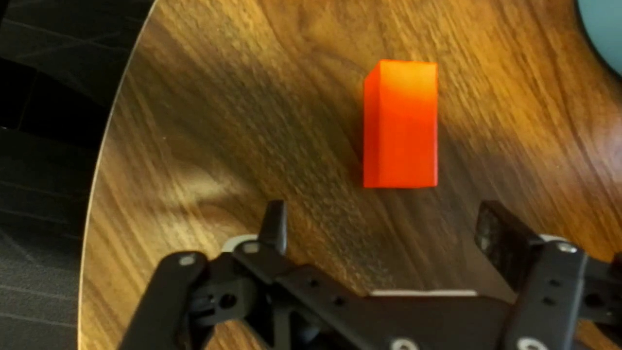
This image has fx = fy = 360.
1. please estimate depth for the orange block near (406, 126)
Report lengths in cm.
I'd say 16.7 cm.
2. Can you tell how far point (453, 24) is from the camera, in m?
Around 0.209 m.
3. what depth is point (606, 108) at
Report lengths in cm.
Maybe 22.1 cm.
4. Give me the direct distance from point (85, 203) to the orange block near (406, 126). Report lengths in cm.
About 122.5 cm.
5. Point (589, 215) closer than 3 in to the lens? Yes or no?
No
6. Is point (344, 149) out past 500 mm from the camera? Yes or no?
No
